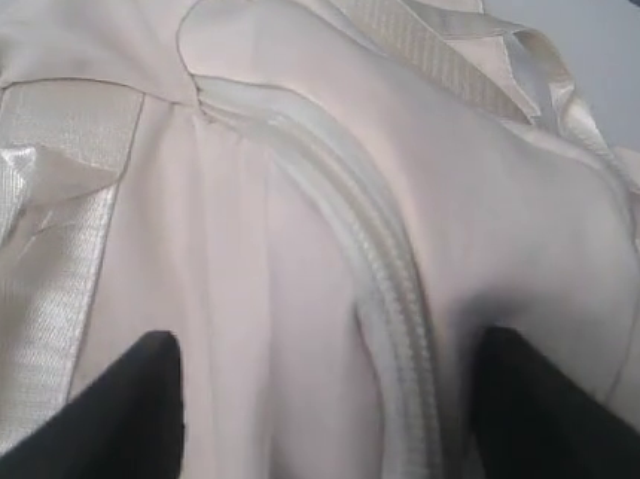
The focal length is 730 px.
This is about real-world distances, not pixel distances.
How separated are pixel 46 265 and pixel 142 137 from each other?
1.91 inches

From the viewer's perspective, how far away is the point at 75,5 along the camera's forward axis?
0.220 meters

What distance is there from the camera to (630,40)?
661 millimetres

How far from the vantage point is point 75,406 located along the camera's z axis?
0.303ft

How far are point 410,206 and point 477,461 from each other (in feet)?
0.130

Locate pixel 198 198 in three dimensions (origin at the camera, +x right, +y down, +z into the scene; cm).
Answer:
(-3.8, -1.3, 22.7)

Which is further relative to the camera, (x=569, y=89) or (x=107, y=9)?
(x=569, y=89)

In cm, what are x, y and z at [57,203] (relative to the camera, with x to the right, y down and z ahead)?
(-7.3, -1.0, 20.3)

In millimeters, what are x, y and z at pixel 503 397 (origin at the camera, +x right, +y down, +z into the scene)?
(26, 22, 105)

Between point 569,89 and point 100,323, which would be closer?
point 100,323

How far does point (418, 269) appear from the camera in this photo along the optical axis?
0.365 ft

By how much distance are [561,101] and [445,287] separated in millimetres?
382

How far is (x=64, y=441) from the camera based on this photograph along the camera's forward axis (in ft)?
0.278

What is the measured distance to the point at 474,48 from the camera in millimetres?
418

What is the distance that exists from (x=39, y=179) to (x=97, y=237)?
0.023 meters

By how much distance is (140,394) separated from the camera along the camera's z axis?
0.313 ft

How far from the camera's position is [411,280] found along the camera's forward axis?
0.110 m

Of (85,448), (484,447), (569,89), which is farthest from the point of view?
(569,89)

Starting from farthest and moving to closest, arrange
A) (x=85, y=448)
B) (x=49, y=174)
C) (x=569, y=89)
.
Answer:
(x=569, y=89) > (x=49, y=174) > (x=85, y=448)

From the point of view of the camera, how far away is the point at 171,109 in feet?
0.761

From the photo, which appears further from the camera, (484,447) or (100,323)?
(100,323)
